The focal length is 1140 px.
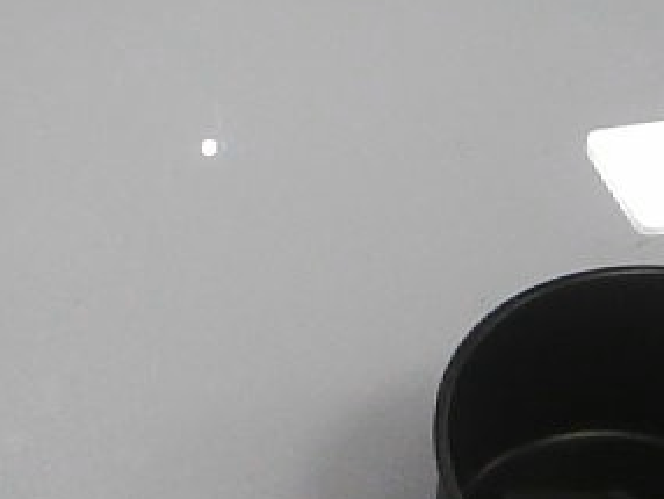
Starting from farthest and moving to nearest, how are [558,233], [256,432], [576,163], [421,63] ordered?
[421,63] → [576,163] → [558,233] → [256,432]

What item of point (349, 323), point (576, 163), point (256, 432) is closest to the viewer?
point (256, 432)

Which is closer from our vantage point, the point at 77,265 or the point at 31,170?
the point at 77,265

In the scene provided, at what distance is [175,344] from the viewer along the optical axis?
509mm

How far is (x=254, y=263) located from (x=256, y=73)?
0.167m

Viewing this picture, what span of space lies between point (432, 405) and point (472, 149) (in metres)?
0.188

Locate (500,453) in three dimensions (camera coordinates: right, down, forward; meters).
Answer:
(0.066, 0.081, 0.454)

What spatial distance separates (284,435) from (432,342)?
86 millimetres

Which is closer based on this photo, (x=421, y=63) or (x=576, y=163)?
(x=576, y=163)

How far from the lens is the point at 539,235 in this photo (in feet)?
1.893

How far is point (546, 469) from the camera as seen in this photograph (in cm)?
45.5

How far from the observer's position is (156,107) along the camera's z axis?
2.122 feet

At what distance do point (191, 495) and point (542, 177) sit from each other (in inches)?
10.65

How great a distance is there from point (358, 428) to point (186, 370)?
8.1 cm

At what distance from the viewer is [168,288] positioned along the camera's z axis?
535mm

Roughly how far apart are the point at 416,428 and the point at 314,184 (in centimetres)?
17.0

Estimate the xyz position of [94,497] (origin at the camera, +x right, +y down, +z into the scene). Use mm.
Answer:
(-95, 99, 444)

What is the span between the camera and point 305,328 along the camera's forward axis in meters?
0.519

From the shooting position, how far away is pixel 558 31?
0.722 m

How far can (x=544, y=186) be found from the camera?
60.6cm

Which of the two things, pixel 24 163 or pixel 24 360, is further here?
pixel 24 163

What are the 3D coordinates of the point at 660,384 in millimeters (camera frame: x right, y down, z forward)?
(125, 52, 448)

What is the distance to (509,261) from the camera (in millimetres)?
561
